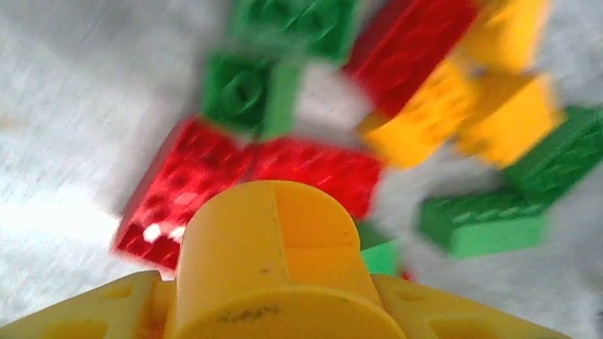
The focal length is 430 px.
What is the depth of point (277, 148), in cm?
18.4
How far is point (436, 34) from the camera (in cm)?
19.3
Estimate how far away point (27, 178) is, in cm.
17.3
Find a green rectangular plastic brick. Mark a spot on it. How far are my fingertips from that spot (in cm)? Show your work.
Where the fingertips would meet: at (265, 299), depth ≈ 9.3 cm
Green rectangular plastic brick: at (492, 222), depth ≈ 22.1 cm
Forward = object depth − fingertip depth = 22.1 − 9.3 = 12.8 cm
Right of the fingertips ≈ 12.0 cm
Down from the fingertips ≈ 0.9 cm
Distance = √(forward² + right² + down²) = √(12.8² + 12.0² + 0.9²) = 17.6 cm
